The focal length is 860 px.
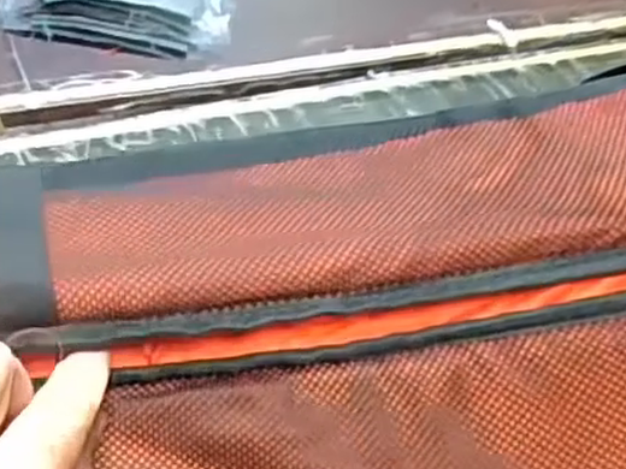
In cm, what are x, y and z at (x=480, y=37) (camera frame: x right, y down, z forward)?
(18.5, -22.8, 109.4)

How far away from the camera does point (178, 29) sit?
0.962 meters

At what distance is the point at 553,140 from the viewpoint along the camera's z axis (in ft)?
1.359

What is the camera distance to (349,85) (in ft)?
3.254

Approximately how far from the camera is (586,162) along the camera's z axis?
1.312ft

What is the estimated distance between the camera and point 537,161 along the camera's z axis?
40.2cm

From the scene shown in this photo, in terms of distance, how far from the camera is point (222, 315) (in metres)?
0.320

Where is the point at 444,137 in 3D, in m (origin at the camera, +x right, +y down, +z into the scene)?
(0.055, -0.043, 0.412)

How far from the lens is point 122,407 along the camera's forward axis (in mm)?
313

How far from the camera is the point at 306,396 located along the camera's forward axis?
1.102 feet

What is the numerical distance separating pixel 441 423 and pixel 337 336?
53 mm

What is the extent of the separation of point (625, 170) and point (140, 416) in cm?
22.6

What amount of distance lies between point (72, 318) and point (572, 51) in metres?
0.942

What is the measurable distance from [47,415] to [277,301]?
102 mm

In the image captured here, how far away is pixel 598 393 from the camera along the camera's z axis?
1.186ft

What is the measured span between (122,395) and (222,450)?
1.75 inches

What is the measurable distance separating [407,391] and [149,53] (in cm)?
68.6

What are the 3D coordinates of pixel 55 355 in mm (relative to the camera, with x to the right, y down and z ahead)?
(-92, 43, 293)
